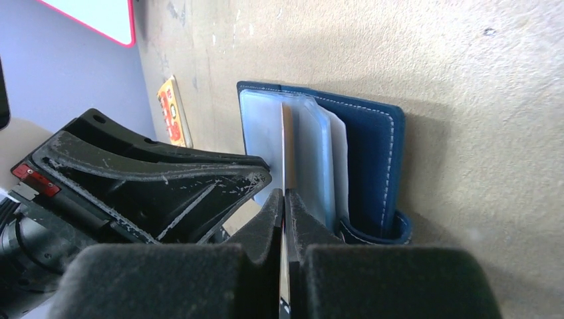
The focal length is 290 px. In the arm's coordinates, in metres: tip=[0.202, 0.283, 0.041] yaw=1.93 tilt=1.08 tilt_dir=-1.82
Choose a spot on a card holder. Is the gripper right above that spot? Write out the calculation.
Card holder: pixel (376, 224)
Going straight down, the gripper lands at: (332, 179)
Error right in the image ≈ 0.044 m
Error up in the image ≈ -0.002 m
Image right, in the arm's axes = (cos(yaw), sin(yaw)) = (cos(1.93), sin(1.93)) = (-0.352, 0.936)
Image up, in the arm's axes = (-sin(yaw), cos(yaw)) = (-0.936, -0.352)
Move = error right × image right + error up × image up = 0.044 × (-0.352, 0.936) + (-0.002) × (-0.936, -0.352) = (-0.014, 0.042) m
New position = tip + move = (0.202, 0.283) + (-0.014, 0.042) = (0.188, 0.325) m
Distance to move = √((-0.014)² + 0.042²) = 0.044 m
Lined up (within 0.02 m)? 0.044 ≥ 0.02, so no
